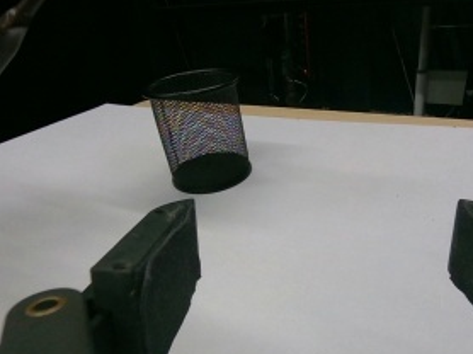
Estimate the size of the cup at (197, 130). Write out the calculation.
True size ~ 12.7 cm
Endpoints: (189, 71), (207, 192)
Size in the image = sqrt((207 - 189)**2 + (192 - 71)**2) = 122 px
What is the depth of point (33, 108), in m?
1.262
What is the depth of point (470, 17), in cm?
160.3
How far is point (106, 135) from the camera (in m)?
0.527
